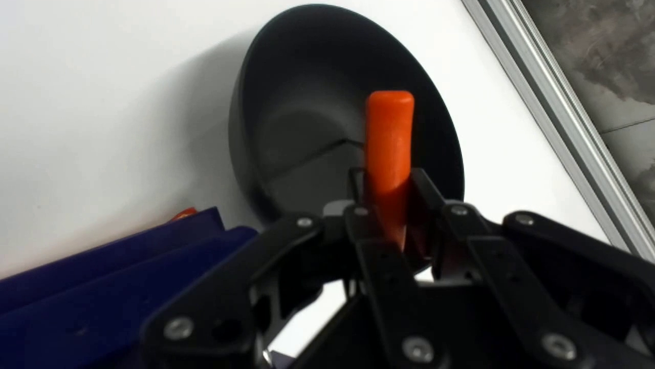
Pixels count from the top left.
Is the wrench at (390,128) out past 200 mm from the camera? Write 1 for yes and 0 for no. 0
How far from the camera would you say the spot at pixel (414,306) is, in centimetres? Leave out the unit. 7.6
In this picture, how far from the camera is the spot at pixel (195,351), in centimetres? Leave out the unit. 7.2
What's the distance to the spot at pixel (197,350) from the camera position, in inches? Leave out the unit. 2.8
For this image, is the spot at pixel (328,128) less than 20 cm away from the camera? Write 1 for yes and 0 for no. 0
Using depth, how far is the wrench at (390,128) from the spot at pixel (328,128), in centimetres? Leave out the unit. 14.7
